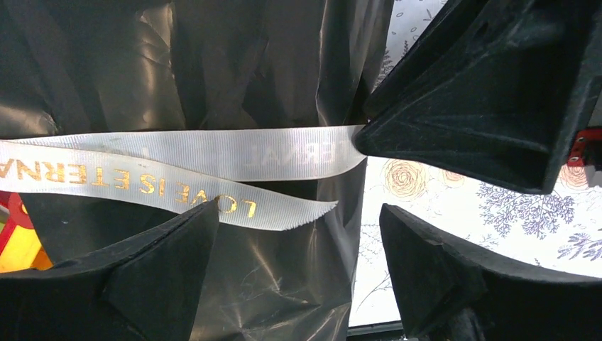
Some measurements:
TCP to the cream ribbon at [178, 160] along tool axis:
0.016 m
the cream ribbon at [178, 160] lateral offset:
Left by 0.057 m
